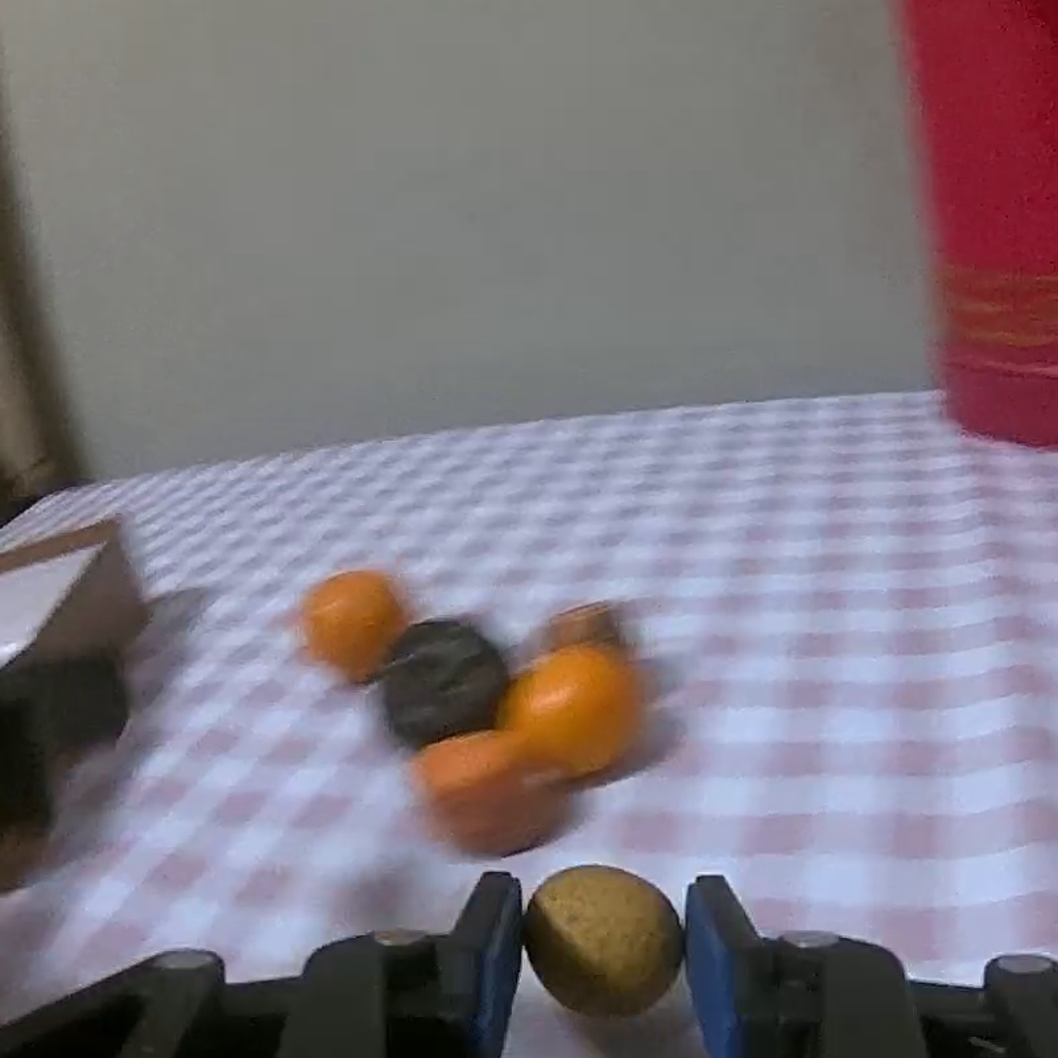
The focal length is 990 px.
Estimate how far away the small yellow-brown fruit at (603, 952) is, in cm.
14.2
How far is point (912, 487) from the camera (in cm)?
38.7
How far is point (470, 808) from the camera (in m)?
0.214
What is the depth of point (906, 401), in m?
0.501
